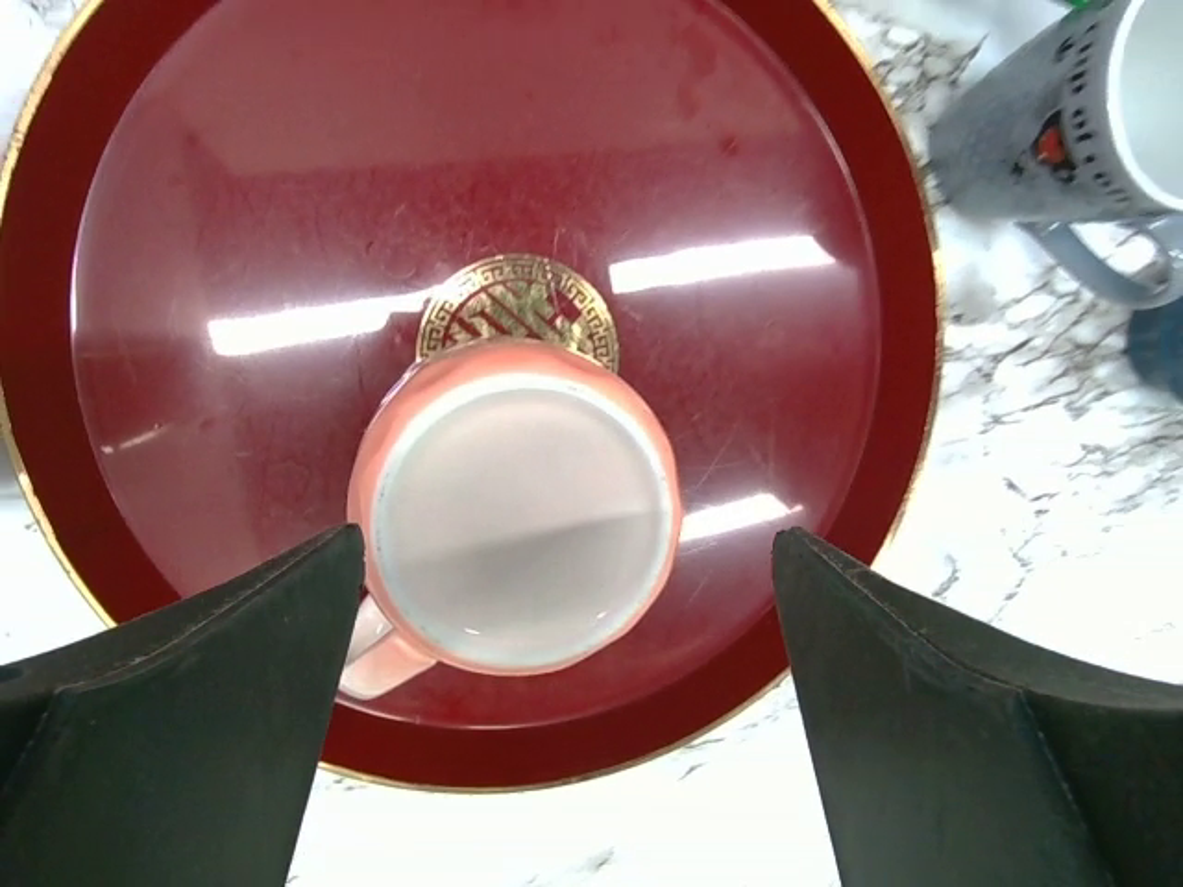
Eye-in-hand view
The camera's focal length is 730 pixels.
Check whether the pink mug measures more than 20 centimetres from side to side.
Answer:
No.
